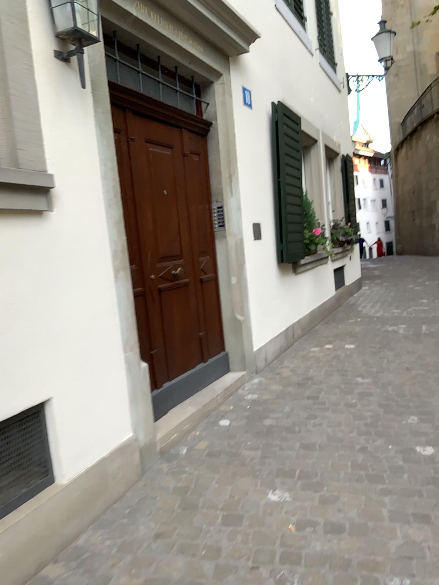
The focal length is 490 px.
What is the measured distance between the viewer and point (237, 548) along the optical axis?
1870 millimetres

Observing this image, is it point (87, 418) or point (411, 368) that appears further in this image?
point (411, 368)

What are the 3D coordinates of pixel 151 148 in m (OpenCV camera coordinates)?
(-0.43, -0.88, 3.13)

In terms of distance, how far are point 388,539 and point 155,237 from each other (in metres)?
2.09

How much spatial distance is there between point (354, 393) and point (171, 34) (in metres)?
2.68

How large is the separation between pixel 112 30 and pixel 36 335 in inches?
68.8

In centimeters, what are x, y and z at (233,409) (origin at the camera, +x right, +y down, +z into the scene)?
(10, 83, 329)

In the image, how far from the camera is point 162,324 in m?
3.16

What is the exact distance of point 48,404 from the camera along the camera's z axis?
6.52ft

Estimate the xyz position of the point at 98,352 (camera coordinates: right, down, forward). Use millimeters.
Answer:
(-565, 310, 2307)

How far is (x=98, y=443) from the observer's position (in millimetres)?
2271

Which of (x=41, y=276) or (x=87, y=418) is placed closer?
(x=41, y=276)

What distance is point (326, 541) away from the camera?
189cm

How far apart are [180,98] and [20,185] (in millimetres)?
1945

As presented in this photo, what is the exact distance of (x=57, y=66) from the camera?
2158 mm

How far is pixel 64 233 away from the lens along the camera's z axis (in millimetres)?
2129

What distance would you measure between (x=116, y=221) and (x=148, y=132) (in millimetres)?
899

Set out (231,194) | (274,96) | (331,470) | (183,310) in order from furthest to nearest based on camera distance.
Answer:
(274,96)
(231,194)
(183,310)
(331,470)

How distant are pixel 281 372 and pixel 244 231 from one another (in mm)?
1204

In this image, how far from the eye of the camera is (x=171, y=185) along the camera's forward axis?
336 centimetres

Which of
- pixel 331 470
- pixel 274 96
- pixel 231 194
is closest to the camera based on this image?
pixel 331 470

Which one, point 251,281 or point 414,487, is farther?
point 251,281

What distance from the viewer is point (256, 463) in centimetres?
254
